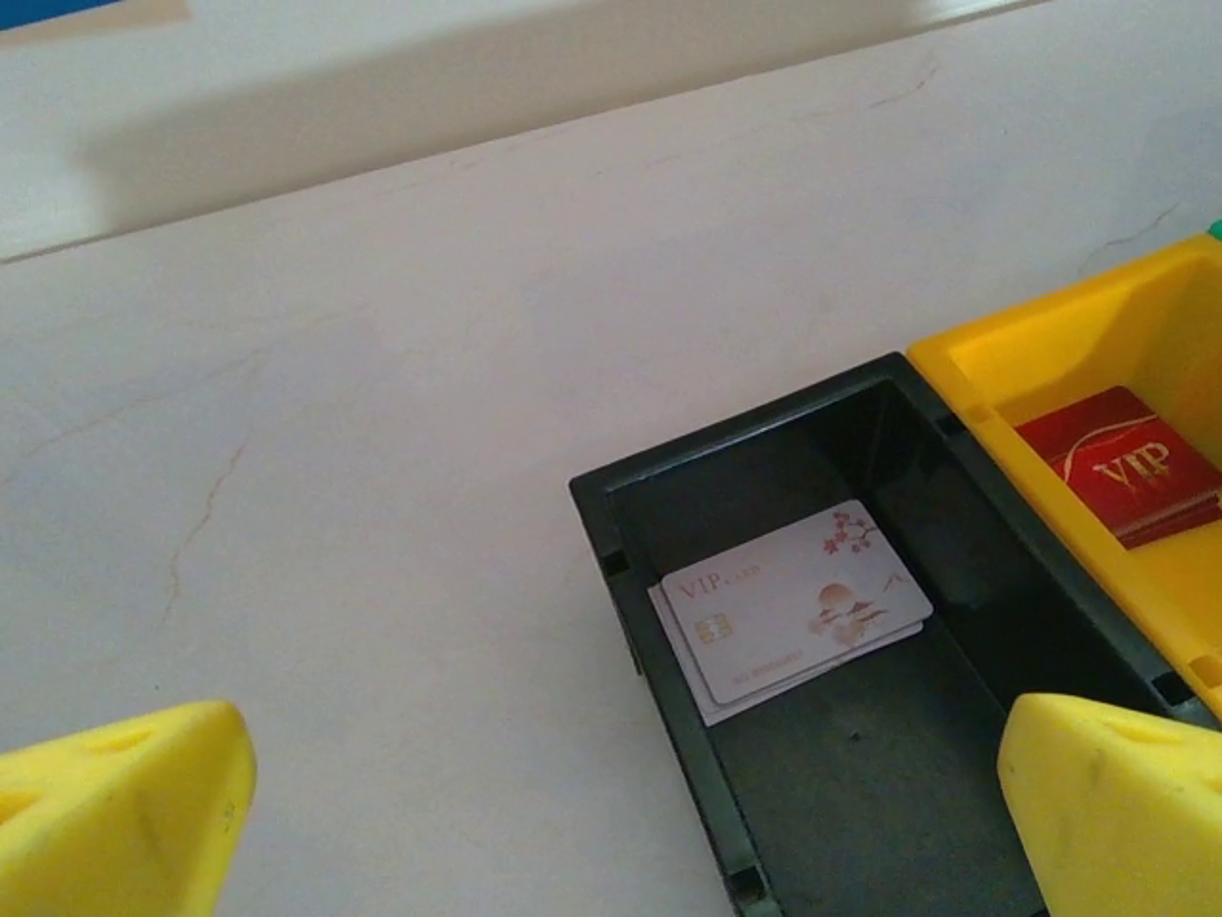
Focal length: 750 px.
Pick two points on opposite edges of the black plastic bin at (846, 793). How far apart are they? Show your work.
True size ≈ 11.8 cm
Edge pixels: (677, 749), (1093, 580)
Size in pixels = √((1093 - 677)² + (749 - 580)²) = 449 px
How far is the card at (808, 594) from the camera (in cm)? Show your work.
True size ≈ 8.5 cm
Edge pixels: (686, 645), (898, 558)
Size in pixels = √((898 - 686)² + (645 - 558)²) = 229 px
Distance from the camera = focal length × true size / size in pixels = 750 × 8.5 / 229 = 27.8 cm
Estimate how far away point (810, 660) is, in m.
0.26
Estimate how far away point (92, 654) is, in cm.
32.3
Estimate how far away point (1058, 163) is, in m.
0.41
